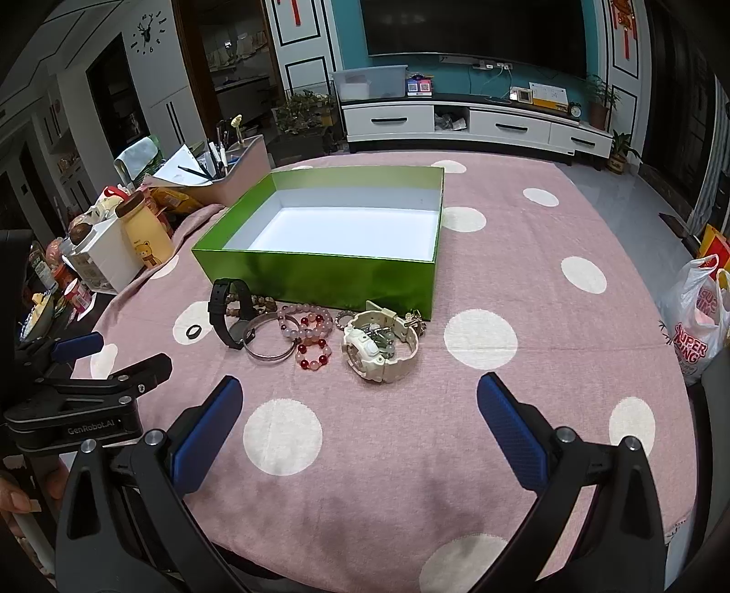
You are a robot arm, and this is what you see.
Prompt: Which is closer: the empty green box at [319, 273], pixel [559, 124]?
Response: the empty green box at [319, 273]

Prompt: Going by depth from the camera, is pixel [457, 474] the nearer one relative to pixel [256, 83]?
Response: yep

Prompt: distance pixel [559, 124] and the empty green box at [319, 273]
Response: 209.5 centimetres

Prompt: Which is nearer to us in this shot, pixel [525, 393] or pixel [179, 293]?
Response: pixel [525, 393]

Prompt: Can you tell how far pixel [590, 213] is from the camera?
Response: 36.5 centimetres

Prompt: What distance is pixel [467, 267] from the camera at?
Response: 31.1 centimetres

